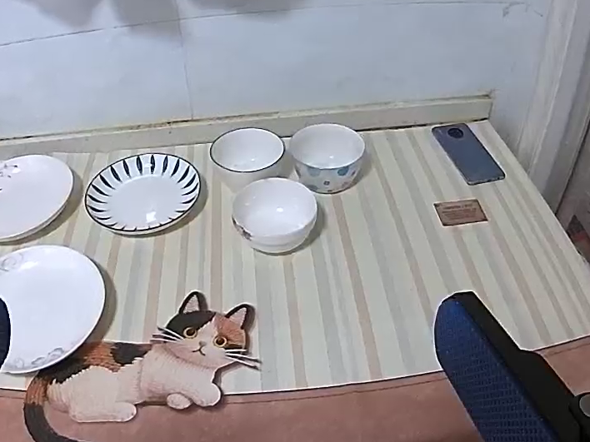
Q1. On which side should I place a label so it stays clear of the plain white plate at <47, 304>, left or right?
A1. right

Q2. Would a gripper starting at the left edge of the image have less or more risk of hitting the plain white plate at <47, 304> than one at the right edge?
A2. more

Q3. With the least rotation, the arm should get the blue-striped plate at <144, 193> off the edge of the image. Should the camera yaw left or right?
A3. right

